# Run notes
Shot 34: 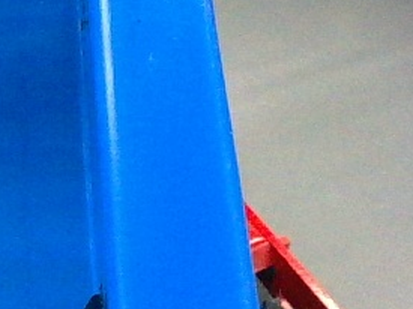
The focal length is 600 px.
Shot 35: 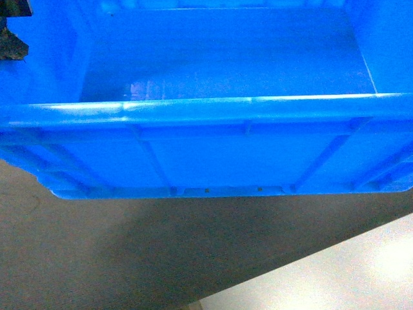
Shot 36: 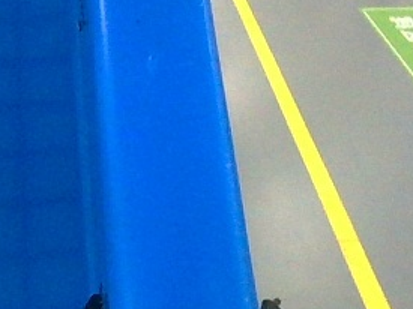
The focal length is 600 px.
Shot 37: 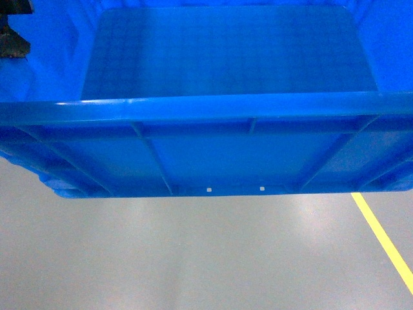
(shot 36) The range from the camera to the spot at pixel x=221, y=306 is seven centimetres.
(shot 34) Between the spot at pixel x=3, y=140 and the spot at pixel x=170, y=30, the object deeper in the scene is the spot at pixel x=3, y=140.
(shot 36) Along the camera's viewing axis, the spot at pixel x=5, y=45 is twenty-five centimetres out.
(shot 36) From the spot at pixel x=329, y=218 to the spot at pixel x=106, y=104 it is one hundred fifty-two centimetres.
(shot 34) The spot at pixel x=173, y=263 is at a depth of seven centimetres.
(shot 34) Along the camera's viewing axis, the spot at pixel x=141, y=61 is eight centimetres out.
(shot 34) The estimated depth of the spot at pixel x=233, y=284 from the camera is seven centimetres.
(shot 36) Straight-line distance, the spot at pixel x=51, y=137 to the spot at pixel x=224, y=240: eighteen centimetres.
